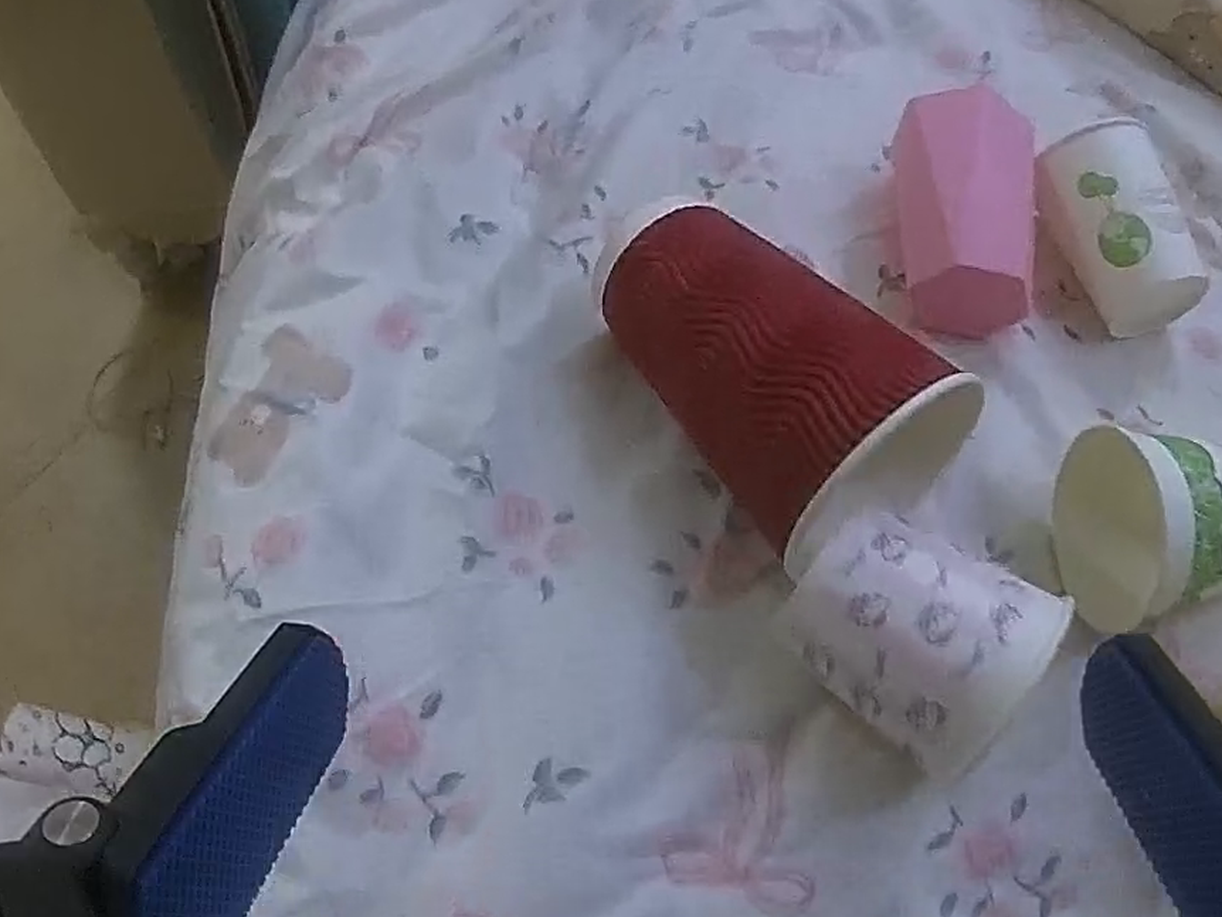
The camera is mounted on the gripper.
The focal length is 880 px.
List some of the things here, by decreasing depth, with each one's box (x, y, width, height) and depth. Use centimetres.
1. green and white paper cup: [1036, 118, 173, 219], 34.6 cm
2. red paper cup: [597, 203, 387, 368], 24.9 cm
3. white patterned paper cup: [774, 512, 298, 269], 22.5 cm

